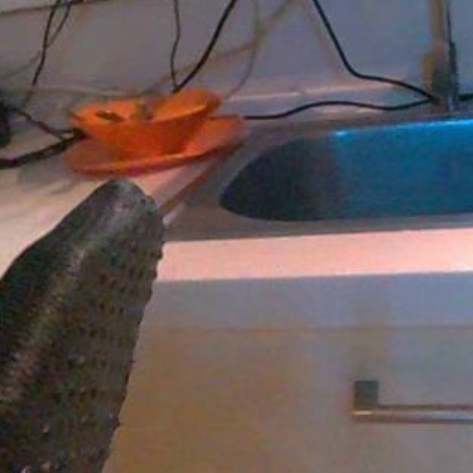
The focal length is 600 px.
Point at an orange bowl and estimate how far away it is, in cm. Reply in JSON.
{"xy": [136, 127], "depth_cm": 65.2}
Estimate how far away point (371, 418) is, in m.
0.36
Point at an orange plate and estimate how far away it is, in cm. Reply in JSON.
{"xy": [89, 157], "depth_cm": 69.3}
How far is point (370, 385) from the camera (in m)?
0.37
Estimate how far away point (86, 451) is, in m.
0.07
